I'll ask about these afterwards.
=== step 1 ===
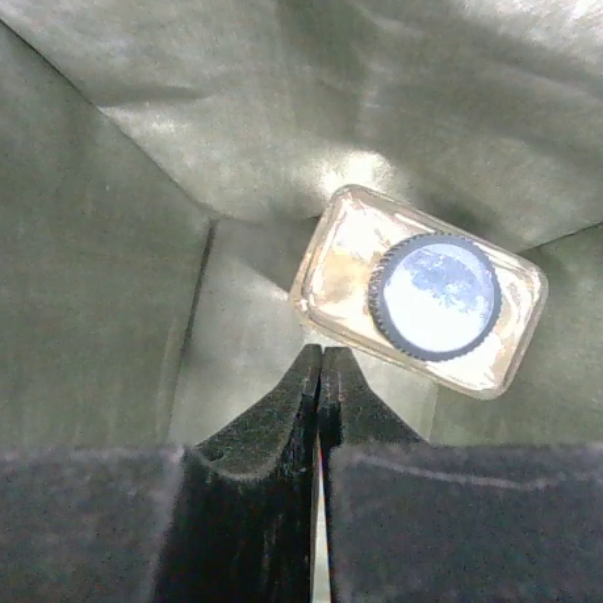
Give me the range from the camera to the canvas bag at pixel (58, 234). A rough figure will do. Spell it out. sixteen centimetres
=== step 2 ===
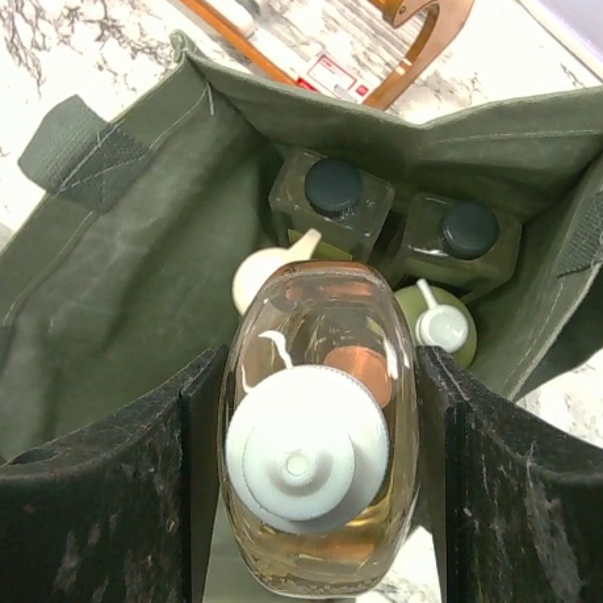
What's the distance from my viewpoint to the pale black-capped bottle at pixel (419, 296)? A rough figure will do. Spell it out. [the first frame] fourteen centimetres
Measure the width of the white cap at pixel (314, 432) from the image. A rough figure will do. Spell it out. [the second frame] three centimetres
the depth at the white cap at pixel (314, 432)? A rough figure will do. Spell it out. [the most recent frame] ten centimetres
